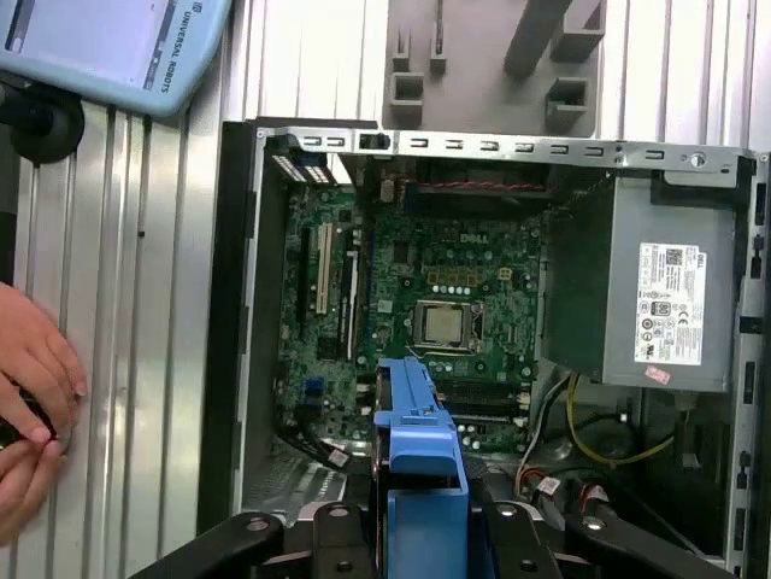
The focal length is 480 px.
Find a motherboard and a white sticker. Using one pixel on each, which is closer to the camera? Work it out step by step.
Motherboard: at (387, 282), depth: about 46.8 cm
White sticker: at (672, 270), depth: about 31.3 cm
Depths: 31.3 < 46.8
Answer: white sticker
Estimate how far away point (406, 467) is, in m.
0.127
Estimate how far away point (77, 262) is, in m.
0.502
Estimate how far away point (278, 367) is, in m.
0.468
